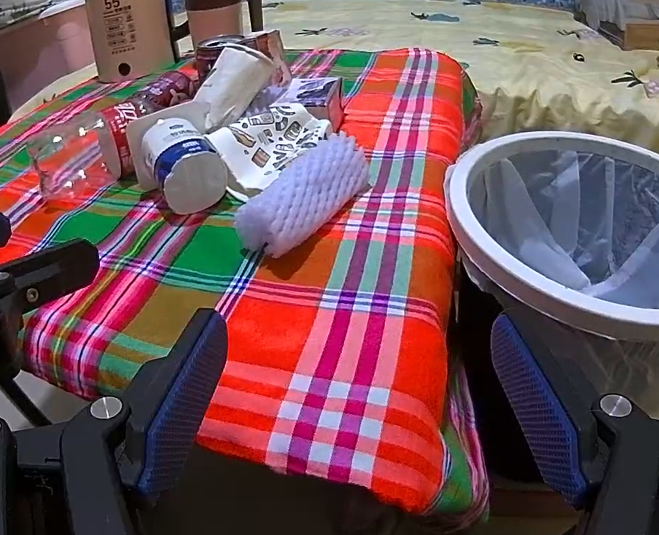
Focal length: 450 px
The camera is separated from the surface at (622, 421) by 70 mm.
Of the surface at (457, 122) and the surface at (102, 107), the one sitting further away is the surface at (102, 107).
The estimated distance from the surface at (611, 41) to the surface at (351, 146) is 1321 mm.
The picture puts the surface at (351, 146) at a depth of 297 mm.
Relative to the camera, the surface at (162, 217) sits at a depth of 297 mm.
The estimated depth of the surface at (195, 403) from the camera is 99 mm.
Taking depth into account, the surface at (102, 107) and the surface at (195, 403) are 530 mm apart.
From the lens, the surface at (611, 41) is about 1078 mm away.
